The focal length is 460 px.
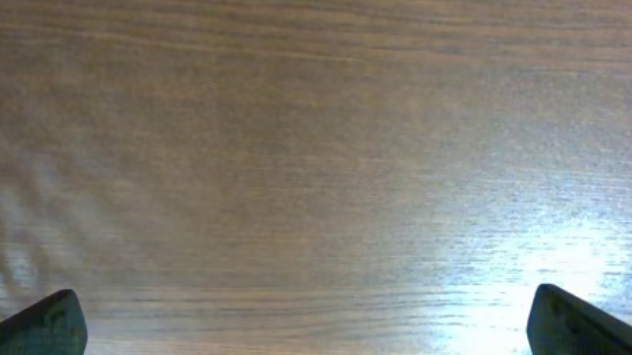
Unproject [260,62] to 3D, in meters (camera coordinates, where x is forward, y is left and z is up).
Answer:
(0.229, 0.028, 0.059)

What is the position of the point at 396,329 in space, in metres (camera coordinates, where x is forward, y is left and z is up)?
(0.284, -0.049, -0.093)

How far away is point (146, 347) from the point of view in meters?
0.28

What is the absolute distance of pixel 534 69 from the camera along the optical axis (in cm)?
23.4

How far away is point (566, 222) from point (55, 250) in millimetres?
295

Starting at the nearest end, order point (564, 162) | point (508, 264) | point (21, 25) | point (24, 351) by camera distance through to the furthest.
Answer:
point (24, 351) < point (21, 25) < point (564, 162) < point (508, 264)

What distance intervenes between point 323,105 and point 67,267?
17.6cm

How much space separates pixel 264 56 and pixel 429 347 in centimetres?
20.3

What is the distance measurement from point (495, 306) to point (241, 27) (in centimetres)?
22.0

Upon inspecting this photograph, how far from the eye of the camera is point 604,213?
0.859 ft

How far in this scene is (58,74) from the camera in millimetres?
228

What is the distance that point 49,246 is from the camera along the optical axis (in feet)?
0.85

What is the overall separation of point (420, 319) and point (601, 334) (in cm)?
21.7

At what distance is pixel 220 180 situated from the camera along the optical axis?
24.9 cm

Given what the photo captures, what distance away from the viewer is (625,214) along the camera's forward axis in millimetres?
263

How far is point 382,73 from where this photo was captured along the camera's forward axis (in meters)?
0.23

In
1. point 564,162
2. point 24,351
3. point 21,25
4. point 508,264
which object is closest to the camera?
point 24,351

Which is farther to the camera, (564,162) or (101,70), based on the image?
(564,162)

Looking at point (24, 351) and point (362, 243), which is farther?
point (362, 243)

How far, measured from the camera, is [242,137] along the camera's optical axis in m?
0.24

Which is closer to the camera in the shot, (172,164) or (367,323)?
(172,164)

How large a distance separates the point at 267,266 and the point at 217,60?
12.0 centimetres

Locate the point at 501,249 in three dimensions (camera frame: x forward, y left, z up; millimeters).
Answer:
(268, -108, -42)
